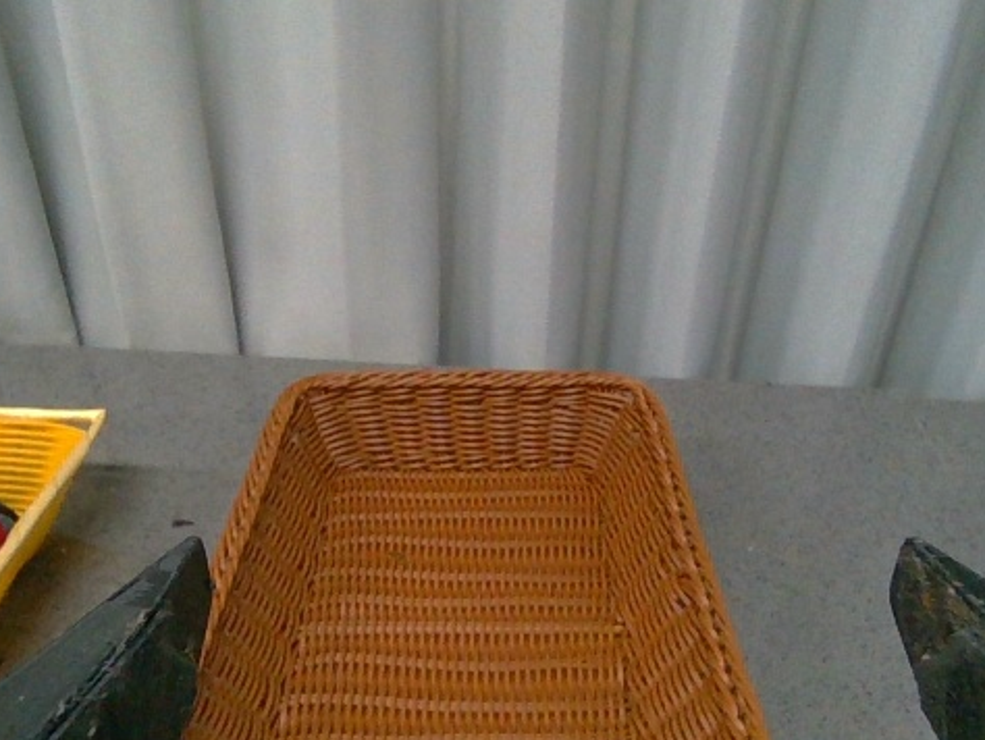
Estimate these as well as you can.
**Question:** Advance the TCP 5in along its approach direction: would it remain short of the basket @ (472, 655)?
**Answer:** yep

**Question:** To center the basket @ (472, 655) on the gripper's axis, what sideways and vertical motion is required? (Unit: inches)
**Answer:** 0.2 to the left, then 10.3 down

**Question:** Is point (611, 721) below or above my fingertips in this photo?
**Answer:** below

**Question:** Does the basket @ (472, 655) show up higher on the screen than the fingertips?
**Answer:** nope

